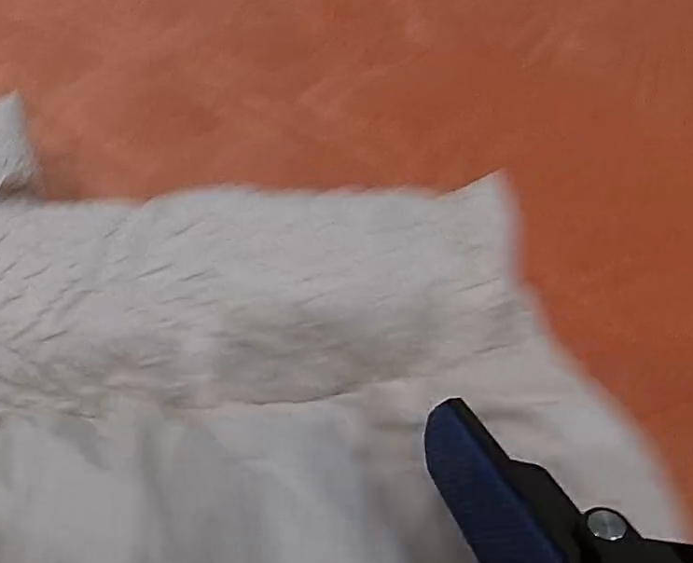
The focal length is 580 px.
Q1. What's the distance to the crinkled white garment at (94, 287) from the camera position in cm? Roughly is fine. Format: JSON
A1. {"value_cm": 12}

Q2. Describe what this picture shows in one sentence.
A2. A crinkled white piece of fabric with a gathered band lies on an orange surface, with a dark blue and black gripper finger at the lower right.

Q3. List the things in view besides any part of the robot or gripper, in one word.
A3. Fabric

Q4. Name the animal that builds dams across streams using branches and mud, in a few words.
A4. The beaver

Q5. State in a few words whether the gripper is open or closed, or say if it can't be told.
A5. Can't tell; only one finger shows

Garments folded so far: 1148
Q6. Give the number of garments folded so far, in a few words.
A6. 1148 garments

